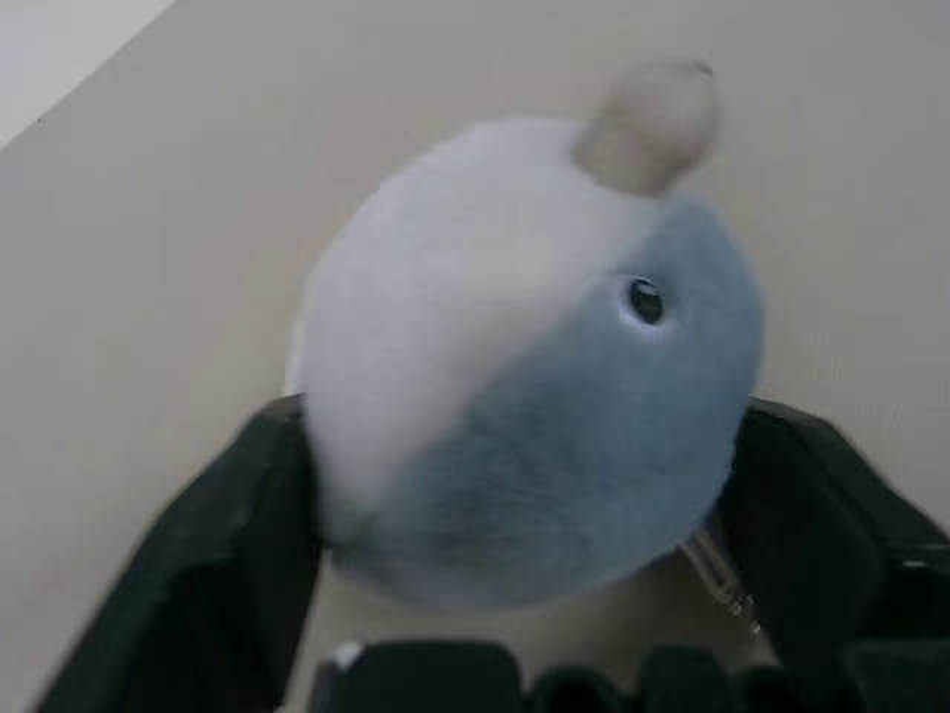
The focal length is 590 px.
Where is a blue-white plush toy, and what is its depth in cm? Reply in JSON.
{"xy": [523, 364], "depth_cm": 6.8}
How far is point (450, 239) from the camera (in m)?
0.073
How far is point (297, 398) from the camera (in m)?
0.090
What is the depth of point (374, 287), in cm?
7.5
